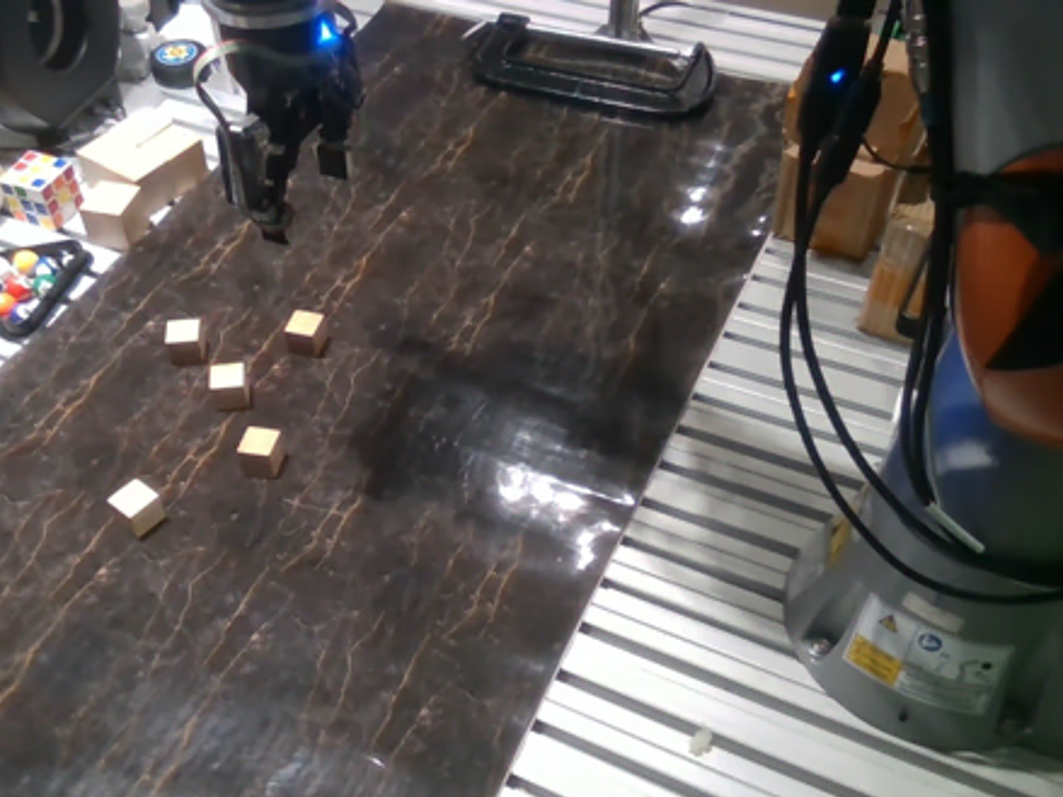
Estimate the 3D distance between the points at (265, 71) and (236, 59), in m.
0.022
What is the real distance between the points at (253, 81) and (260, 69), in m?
0.012
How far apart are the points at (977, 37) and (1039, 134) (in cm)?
4.9
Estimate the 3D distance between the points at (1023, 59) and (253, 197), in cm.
47.1
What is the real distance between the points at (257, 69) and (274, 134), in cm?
4.9
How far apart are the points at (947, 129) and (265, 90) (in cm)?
42.3
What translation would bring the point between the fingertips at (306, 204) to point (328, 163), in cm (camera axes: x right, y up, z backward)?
1.4, 3.6, -2.0
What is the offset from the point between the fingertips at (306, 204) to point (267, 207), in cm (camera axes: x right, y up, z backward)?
-1.9, -1.4, 6.0
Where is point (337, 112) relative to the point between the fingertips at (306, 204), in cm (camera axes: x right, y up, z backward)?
2.7, 5.9, 3.5
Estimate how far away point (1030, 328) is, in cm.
48.5
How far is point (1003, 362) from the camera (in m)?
0.500
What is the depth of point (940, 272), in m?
0.520
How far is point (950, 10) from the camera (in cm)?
47.5
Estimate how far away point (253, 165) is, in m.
0.737
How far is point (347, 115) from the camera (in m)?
0.826
